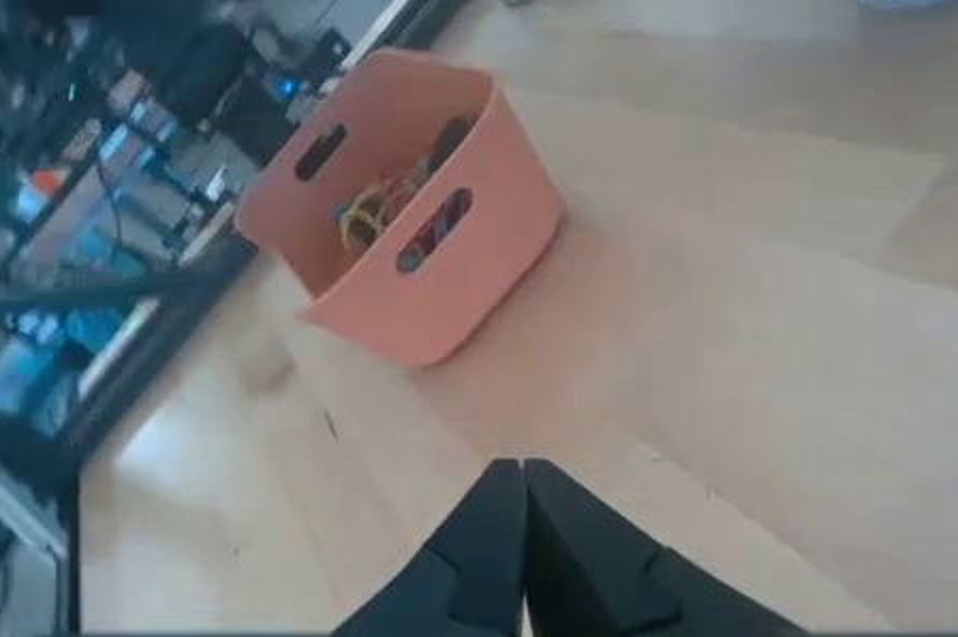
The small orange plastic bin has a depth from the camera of 32.2 cm.
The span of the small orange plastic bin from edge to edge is 12.8 cm.
